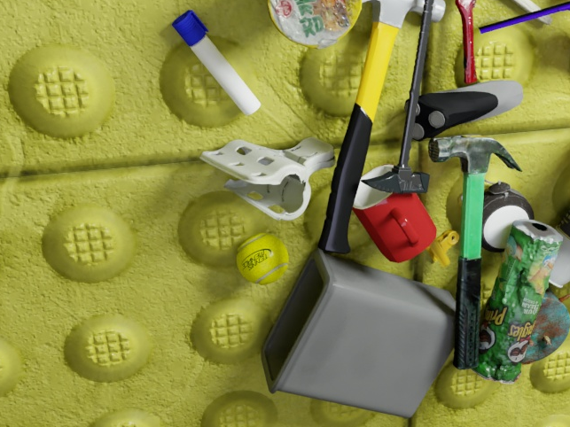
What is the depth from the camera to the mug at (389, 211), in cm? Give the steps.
Edge pixels: (366, 174), (419, 254)
Real span across the line of sight: about 12.3 cm
Apparent span = sqrt((419 - 366)^2 + (254 - 174)^2) = 96 px
Focal length: about 810 px
Depth = focal length * real span / apparent span = 810 * 12.3 / 96 = 103.8 cm
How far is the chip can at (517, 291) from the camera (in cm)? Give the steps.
Edge pixels: (540, 221), (490, 379)
Real span across the line of sight: about 22.6 cm
Apparent span = sqrt((540 - 490)^2 + (379 - 221)^2) = 166 px
Depth = focal length * real span / apparent span = 810 * 22.6 / 166 = 110.3 cm
